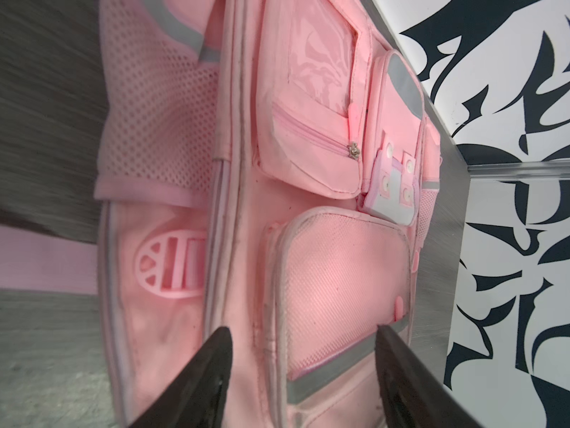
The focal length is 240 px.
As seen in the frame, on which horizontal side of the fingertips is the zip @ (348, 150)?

right

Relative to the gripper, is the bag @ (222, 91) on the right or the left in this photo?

left

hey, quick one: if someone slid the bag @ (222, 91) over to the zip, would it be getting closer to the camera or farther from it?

farther

